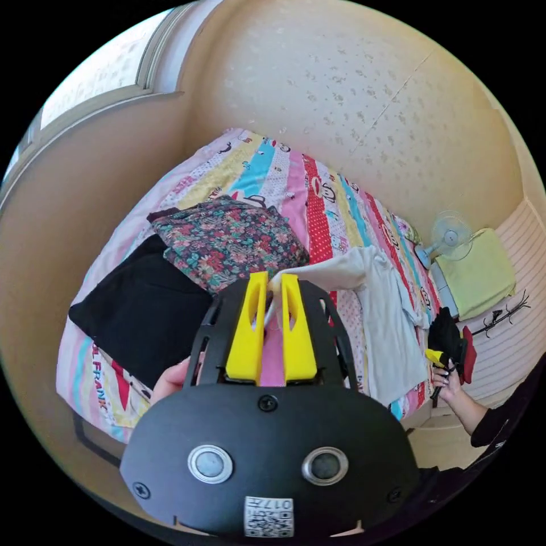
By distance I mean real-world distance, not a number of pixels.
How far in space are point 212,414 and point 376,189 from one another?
1866 mm

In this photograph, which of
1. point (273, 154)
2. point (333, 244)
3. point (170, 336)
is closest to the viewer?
point (170, 336)

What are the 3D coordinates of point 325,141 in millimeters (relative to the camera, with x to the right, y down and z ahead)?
(421, -1147, 1015)

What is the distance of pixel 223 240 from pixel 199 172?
18.58 inches

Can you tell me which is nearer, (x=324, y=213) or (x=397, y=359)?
(x=397, y=359)

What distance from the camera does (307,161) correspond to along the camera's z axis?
1087mm

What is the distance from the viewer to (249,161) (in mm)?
778

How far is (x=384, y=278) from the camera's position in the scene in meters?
0.737

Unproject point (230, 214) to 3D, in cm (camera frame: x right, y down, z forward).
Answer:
(-15.2, -21.9, 50.4)

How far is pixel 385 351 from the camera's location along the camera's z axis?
1.753ft

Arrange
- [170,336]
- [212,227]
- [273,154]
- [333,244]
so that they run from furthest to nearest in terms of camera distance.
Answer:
[273,154], [333,244], [212,227], [170,336]

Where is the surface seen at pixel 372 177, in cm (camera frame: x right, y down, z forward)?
(92.4, -97.1, 118.5)

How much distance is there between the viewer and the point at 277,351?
15.21 inches

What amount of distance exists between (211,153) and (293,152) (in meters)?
0.719

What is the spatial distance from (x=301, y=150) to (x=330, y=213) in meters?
0.814

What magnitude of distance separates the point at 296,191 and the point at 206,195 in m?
0.473

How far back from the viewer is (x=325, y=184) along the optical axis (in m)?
0.976

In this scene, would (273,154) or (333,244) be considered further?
(273,154)

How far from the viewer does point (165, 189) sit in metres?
0.498

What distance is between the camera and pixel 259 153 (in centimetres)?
86.5

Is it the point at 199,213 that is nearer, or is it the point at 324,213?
the point at 199,213

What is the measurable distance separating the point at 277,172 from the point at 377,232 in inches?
32.50

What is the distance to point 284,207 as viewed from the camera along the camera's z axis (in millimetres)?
682
